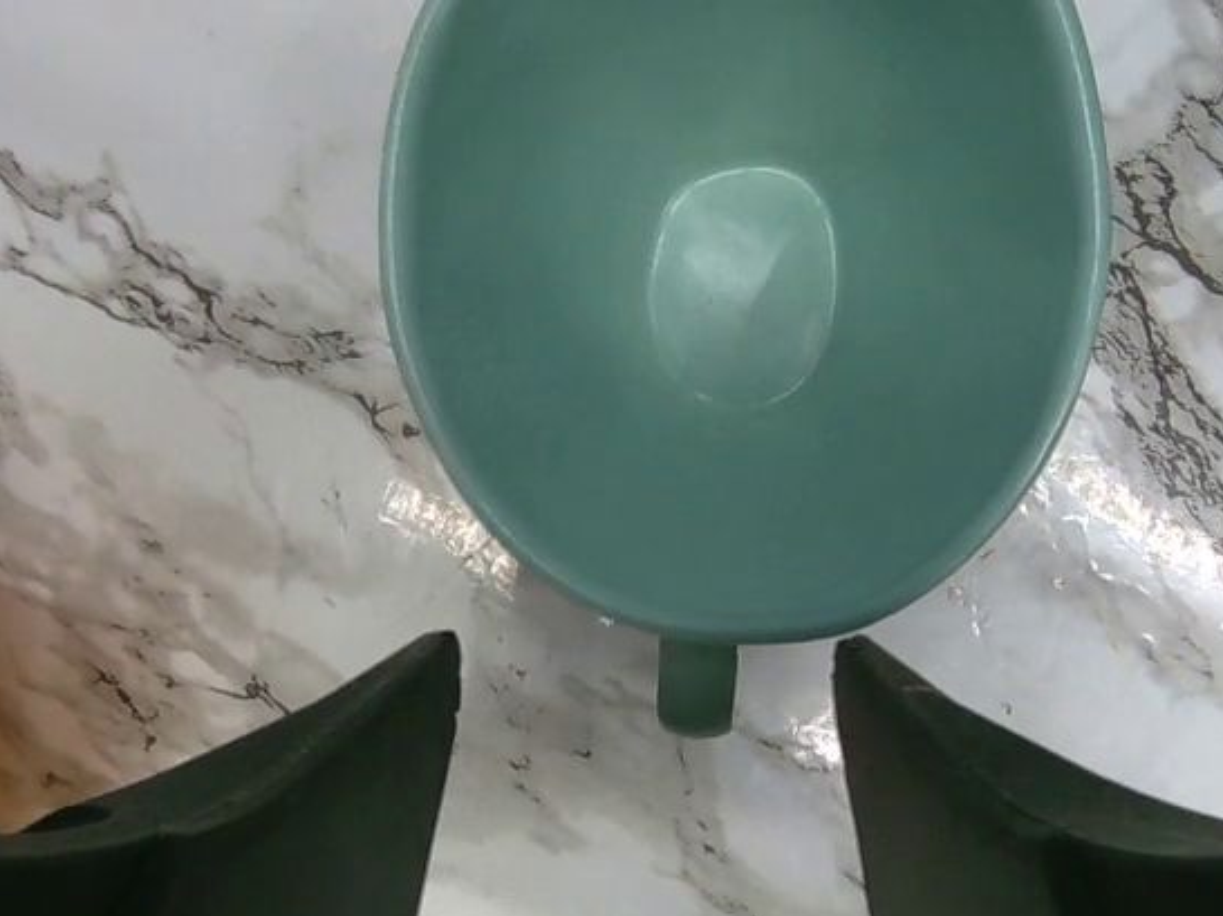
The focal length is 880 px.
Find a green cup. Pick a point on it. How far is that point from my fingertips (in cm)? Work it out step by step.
Where the fingertips would meet: pixel (644, 659), depth ≈ 14.9 cm
Green cup: pixel (744, 269), depth ≈ 15.7 cm
Ahead = object depth - fingertip depth = 15.7 - 14.9 = 0.8 cm
Right of the fingertips ≈ 1.8 cm
Down from the fingertips ≈ -6.9 cm
Distance = √(ahead² + right² + down²) = √(0.8² + 1.8² + (-6.9)²) = 7.2 cm
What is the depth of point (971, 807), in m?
0.08
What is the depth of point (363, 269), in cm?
16.5
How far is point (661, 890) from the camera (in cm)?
18.9
